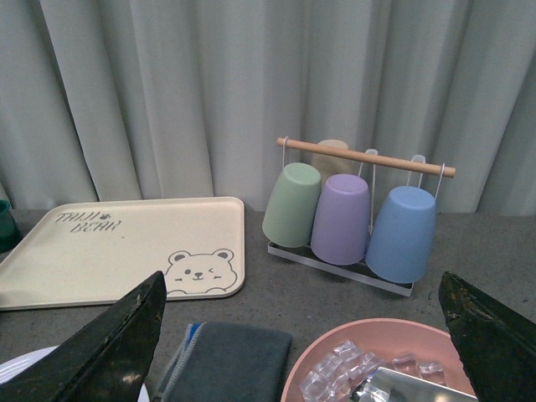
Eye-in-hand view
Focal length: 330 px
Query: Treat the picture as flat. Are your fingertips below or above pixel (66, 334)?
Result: In the picture, the fingertips are above pixel (66, 334).
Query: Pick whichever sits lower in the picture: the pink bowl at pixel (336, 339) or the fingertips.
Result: The pink bowl at pixel (336, 339) is lower in the picture.
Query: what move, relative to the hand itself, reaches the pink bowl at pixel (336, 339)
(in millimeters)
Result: 55 millimetres right, 192 millimetres down and 128 millimetres forward in the hand's frame.
